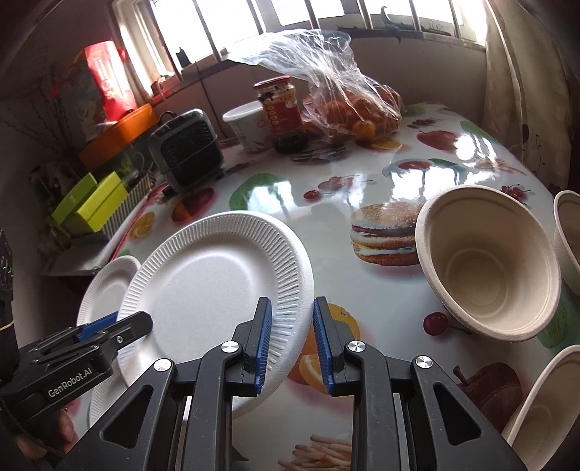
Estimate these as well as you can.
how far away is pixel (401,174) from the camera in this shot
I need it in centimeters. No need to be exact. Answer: Approximately 25 centimetres
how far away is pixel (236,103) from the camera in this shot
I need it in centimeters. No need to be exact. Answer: Approximately 54 centimetres
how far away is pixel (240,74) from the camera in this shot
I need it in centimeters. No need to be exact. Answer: Approximately 47 centimetres
